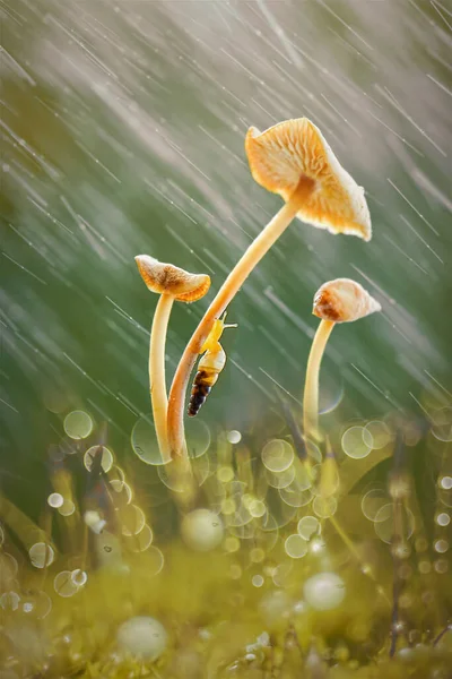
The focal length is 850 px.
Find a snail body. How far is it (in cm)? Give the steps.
Pixel: (208, 367)
Edge pixels: (192, 417), (225, 314)
Size in pixels = √((225 − 192)² + (417 − 314)²) = 108 px
True size ≈ 1.5 cm
Distance = focal length × true size / size in pixels = 850 × 1.5 / 108 = 11.8 cm
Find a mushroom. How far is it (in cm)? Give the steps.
Pixel: (304, 199)
Edge pixels: (171, 448), (324, 140)
Size in pixels = √((324 − 171)² + (448 − 140)²) = 344 px
True size ≈ 4.9 cm
Distance = focal length × true size / size in pixels = 850 × 4.9 / 344 = 12.1 cm
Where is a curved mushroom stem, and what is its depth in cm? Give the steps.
Pixel: (222, 306)
Edge pixels: (170, 448), (303, 177)
Size in pixels = √((303 − 170)² + (448 − 177)²) = 302 px
True size ≈ 4.3 cm
Distance = focal length × true size / size in pixels = 850 × 4.3 / 302 = 12.1 cm
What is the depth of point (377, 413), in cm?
12.6
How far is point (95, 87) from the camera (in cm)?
12.7
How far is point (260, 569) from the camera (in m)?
0.11
